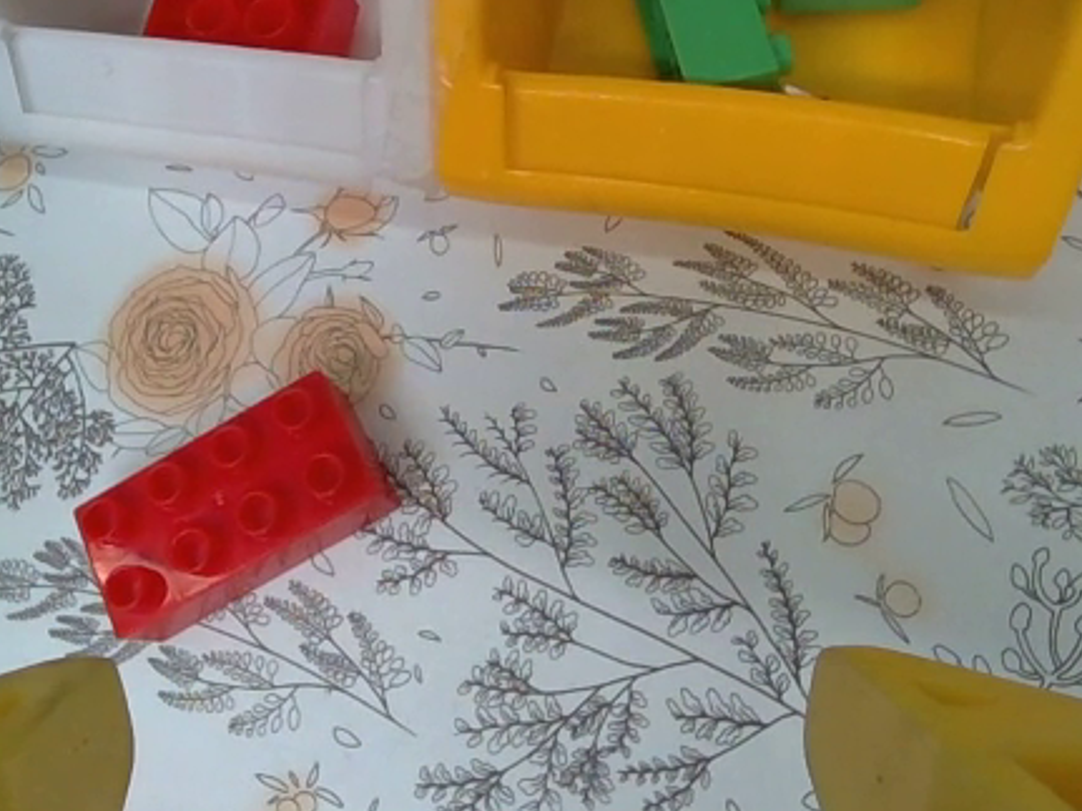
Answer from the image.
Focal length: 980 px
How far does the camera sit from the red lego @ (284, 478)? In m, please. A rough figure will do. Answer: 0.21 m.
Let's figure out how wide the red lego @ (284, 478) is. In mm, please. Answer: 35 mm.
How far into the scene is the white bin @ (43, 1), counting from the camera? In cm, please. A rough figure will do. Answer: 24 cm.
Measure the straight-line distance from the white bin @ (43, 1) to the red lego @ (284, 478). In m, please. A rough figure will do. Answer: 0.13 m.
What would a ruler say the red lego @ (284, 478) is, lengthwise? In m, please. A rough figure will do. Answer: 0.06 m.
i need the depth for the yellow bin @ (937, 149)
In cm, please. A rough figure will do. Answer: 18 cm.
